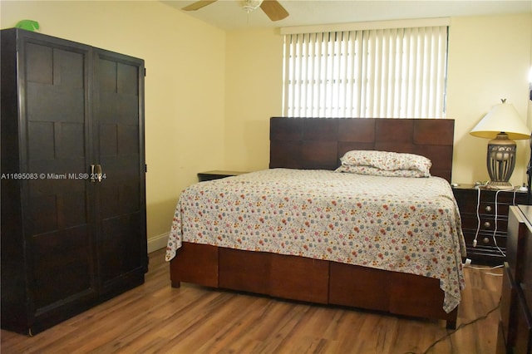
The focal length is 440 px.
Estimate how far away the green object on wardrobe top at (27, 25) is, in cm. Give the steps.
Edges: (17, 22), (39, 27)
True size ≈ 15.4 cm
Size in the image = √((39 − 17)² + (27 − 22)²) = 23 px
Distance = focal length × true size ÷ size in the image = 440 × 15.4 ÷ 23 = 294.6 cm
